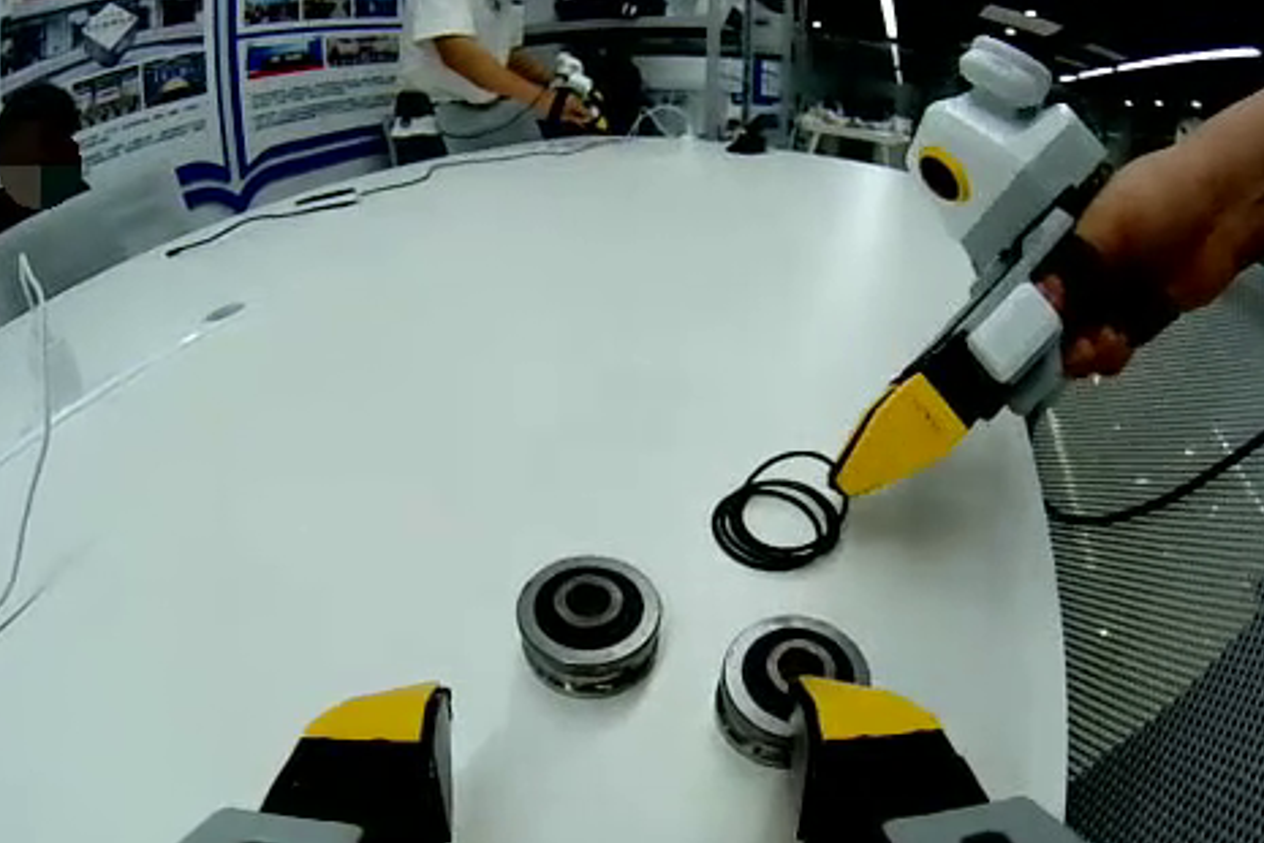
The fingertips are 4.0cm off the tabletop.
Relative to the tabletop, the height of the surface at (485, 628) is 0.0cm.
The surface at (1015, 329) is 9.4cm above the tabletop.
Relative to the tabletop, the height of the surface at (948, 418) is 6.0cm.
